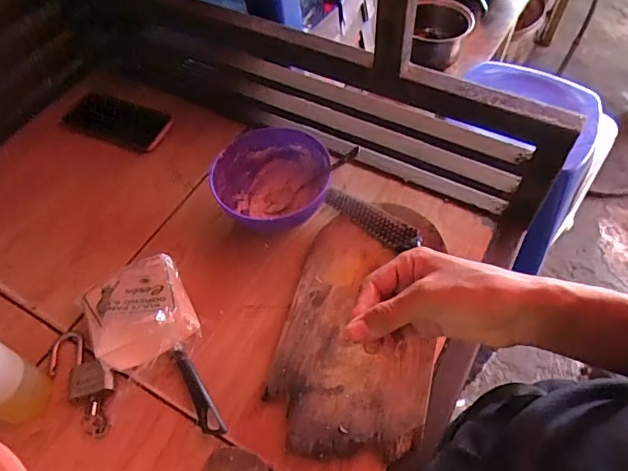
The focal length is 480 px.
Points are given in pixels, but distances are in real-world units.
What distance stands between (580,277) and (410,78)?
1411mm

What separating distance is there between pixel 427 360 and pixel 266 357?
176mm

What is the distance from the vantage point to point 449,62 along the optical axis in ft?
3.923

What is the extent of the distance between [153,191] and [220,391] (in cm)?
32.1

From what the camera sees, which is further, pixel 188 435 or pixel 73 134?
pixel 73 134

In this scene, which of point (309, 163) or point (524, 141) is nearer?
point (524, 141)

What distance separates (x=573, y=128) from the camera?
497 mm

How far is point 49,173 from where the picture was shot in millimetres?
735

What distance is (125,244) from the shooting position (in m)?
0.655

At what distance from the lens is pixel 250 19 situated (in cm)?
60.8

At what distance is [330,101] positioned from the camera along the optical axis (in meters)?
0.637

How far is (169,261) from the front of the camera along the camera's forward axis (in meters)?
0.610

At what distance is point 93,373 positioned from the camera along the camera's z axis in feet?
1.743

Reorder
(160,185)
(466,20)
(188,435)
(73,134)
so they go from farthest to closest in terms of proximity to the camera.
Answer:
(466,20) → (73,134) → (160,185) → (188,435)

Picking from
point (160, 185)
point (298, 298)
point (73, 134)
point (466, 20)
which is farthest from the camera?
point (466, 20)

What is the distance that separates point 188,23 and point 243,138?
17.6 centimetres

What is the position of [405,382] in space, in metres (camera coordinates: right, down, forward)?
(0.096, 0.153, 0.502)

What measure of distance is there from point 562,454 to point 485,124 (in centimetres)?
36.5

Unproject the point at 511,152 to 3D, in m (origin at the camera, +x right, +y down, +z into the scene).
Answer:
(0.234, -0.098, 0.571)

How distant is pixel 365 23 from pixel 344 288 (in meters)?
0.630

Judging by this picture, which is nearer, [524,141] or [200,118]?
[524,141]

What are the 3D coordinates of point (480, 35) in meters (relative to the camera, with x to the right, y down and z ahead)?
(0.416, -0.499, 1.209)

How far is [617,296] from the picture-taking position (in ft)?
1.063
